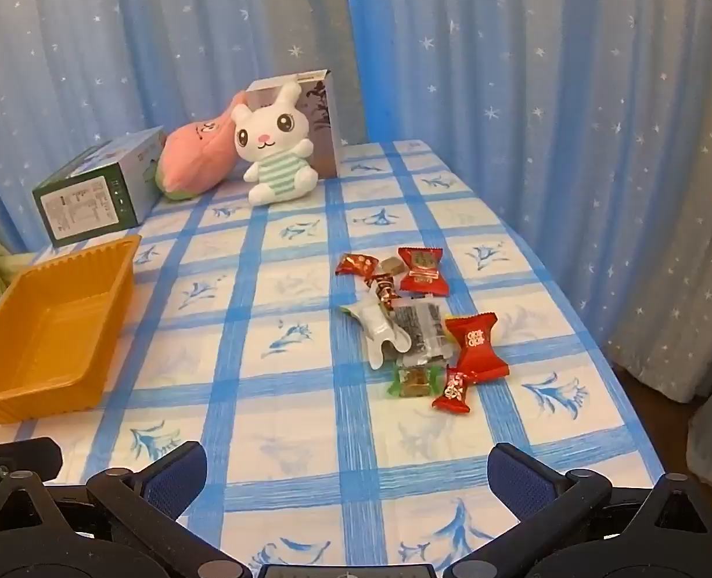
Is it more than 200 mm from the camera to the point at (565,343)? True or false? True.
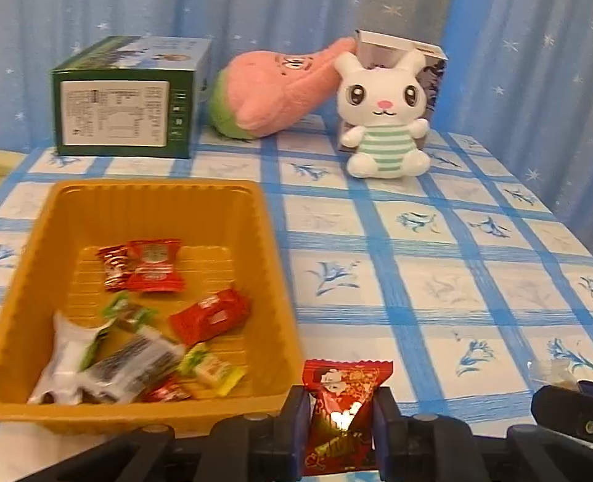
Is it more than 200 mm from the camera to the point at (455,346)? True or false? True.
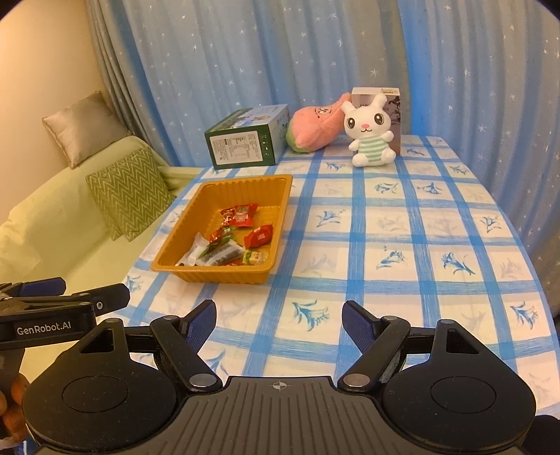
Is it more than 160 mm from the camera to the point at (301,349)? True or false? True.
